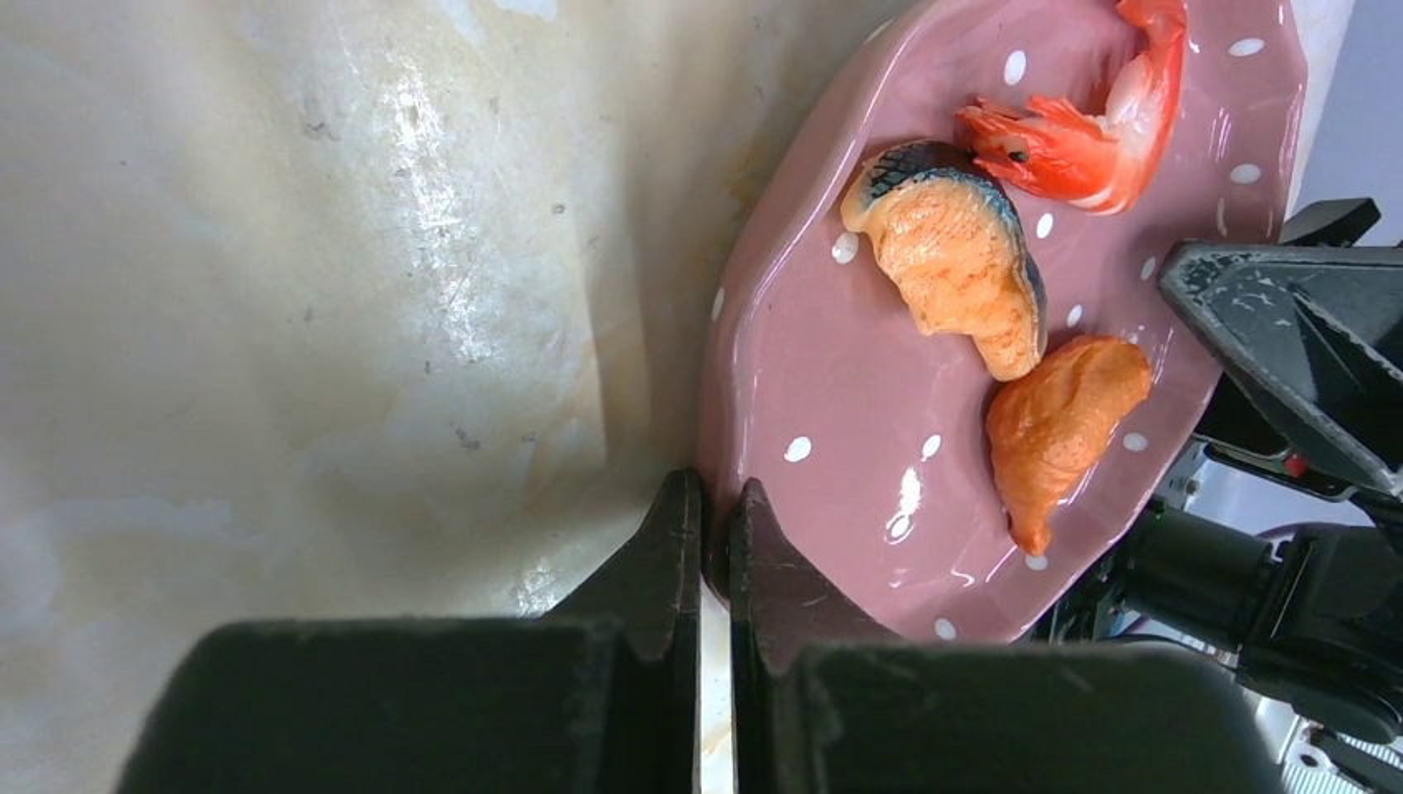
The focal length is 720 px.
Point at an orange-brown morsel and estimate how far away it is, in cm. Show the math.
Pixel: (1059, 422)
Edge pixels: (1001, 502), (1110, 336)
Size in pixels = sqrt((1110 - 1001)^2 + (502 - 336)^2) = 199 px
Real size ≈ 5.3 cm
Depth = focal length * real size / size in pixels = 720 * 5.3 / 199 = 19.2 cm
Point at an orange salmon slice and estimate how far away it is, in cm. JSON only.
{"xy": [968, 248], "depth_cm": 14.1}
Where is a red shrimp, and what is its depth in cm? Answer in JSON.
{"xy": [1092, 139], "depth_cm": 14.5}
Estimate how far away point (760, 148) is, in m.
0.142
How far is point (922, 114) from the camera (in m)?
0.143
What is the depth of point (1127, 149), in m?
0.152
